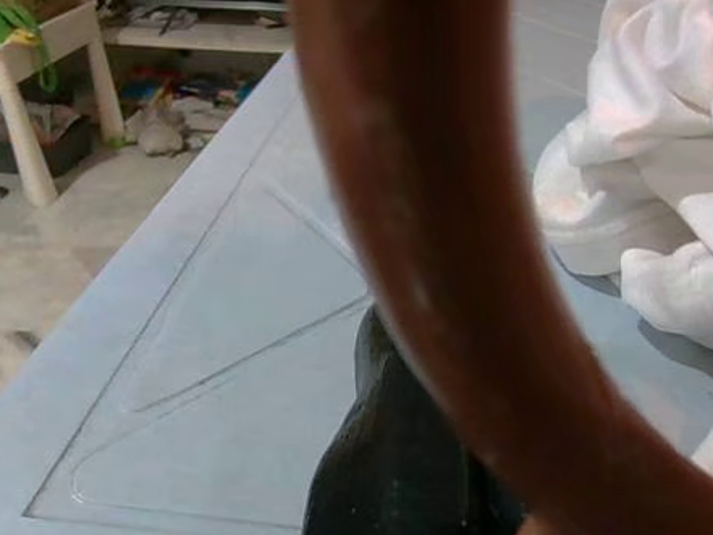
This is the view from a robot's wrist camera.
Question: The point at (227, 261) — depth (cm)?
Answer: 21.0 cm

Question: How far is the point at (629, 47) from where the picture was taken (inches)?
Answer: 7.0 in

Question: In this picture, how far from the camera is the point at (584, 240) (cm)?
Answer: 20.0 cm

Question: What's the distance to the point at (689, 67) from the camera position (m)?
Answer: 0.151 m

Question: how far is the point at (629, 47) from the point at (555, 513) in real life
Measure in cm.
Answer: 15.9 cm

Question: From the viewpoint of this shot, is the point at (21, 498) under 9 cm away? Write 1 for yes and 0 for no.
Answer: 0

